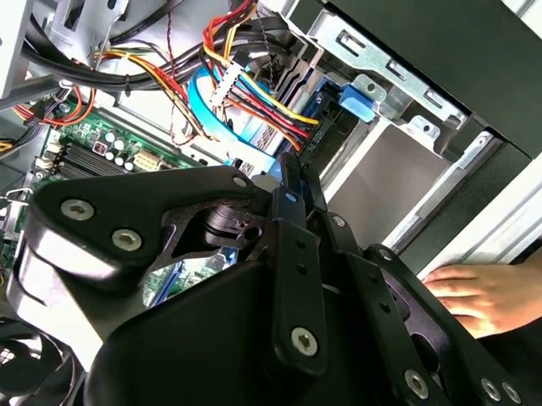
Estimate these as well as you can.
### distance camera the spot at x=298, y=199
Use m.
0.123 m.

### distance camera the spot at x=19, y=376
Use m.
0.295 m.

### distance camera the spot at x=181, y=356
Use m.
0.060 m.

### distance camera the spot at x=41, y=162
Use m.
0.286 m.

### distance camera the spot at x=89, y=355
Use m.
0.067 m.

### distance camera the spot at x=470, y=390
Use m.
0.079 m.

